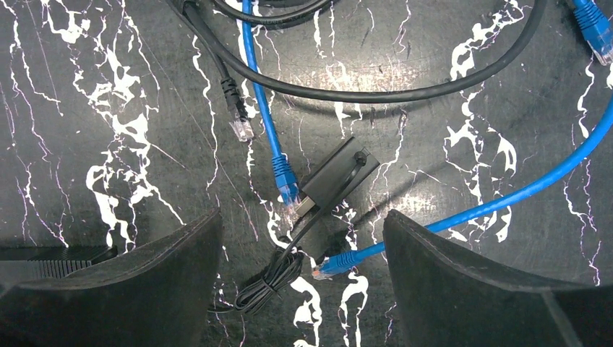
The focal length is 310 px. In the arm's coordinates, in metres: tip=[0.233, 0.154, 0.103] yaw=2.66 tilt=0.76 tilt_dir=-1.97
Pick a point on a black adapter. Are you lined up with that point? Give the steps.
Black adapter: at (322, 182)
Spot straight below the gripper: (300, 193)
Gap right in the image ≈ 0.015 m
Gap up in the image ≈ 0.007 m
Image right, in the arm's axes = (cos(yaw), sin(yaw)) = (cos(2.66), sin(2.66)) = (-0.886, 0.463)
Image up, in the arm's axes = (-sin(yaw), cos(yaw)) = (-0.463, -0.886)
Move = gap right × image right + gap up × image up = 0.015 × (-0.886, 0.463) + 0.007 × (-0.463, -0.886) = (-0.017, 0.001) m
New position = tip + move = (0.233, 0.154) + (-0.017, 0.001) = (0.216, 0.155) m
Length of the move = √((-0.017)² + 0.001²) = 0.017 m
Lined up (within 0.02 m)? 0.017 < 0.02, so yes
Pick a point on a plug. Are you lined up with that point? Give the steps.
Plug: at (241, 126)
Spot straight below the gripper: (300, 193)
Gap right in the image ≈ -0.043 m
Gap up in the image ≈ 0.044 m
Image right, in the arm's axes = (cos(yaw), sin(yaw)) = (cos(2.66), sin(2.66)) = (-0.886, 0.463)
Image up, in the arm's axes = (-sin(yaw), cos(yaw)) = (-0.463, -0.886)
Move = gap right × image right + gap up × image up = -0.043 × (-0.886, 0.463) + 0.044 × (-0.463, -0.886) = (0.018, -0.059) m
New position = tip + move = (0.233, 0.154) + (0.018, -0.059) = (0.251, 0.095) m
Length of the move = √(0.018² + (-0.059)²) = 0.062 m
Lined up (within 0.02 m)? 0.062 ≥ 0.02, so no
